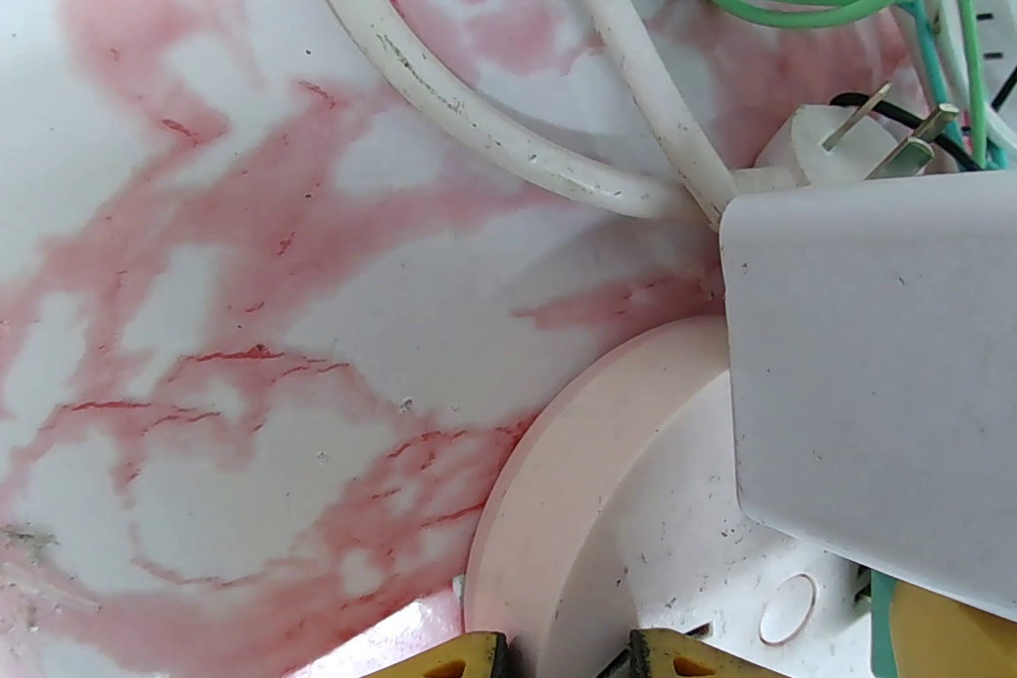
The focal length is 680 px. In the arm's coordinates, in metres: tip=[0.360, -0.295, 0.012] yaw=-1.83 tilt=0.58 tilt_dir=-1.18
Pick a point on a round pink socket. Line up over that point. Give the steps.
Round pink socket: at (621, 508)
Spot straight below the gripper: (526, 634)
Error right in the picture ≈ 0.012 m
Error up in the picture ≈ 0.021 m
Picture right, in the arm's axes = (cos(yaw), sin(yaw)) = (cos(-1.83), sin(-1.83)) = (-0.256, -0.967)
Picture up, in the arm's axes = (-sin(yaw), cos(yaw)) = (0.967, -0.256)
Move = error right × picture right + error up × picture up = 0.012 × (-0.256, -0.967) + 0.021 × (0.967, -0.256) = (0.017, -0.017) m
Target = tip + move = (0.360, -0.295) + (0.017, -0.017) = (0.377, -0.312) m
Length of the move = √(0.017² + (-0.017)²) = 0.024 m
Lined up already (within 0.02 m)? 0.024 ≥ 0.02, so no
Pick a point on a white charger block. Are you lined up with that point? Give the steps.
White charger block: at (899, 390)
Spot straight below the gripper: (526, 634)
Error right in the picture ≈ 0.027 m
Error up in the picture ≈ 0.041 m
Picture right, in the arm's axes = (cos(yaw), sin(yaw)) = (cos(-1.83), sin(-1.83)) = (-0.256, -0.967)
Picture up, in the arm's axes = (-sin(yaw), cos(yaw)) = (0.967, -0.256)
Move = error right × picture right + error up × picture up = 0.027 × (-0.256, -0.967) + 0.041 × (0.967, -0.256) = (0.033, -0.037) m
Target = tip + move = (0.360, -0.295) + (0.033, -0.037) = (0.393, -0.332) m
Length of the move = √(0.033² + (-0.037)²) = 0.050 m
Lined up (within 0.02 m)? 0.050 ≥ 0.02, so no
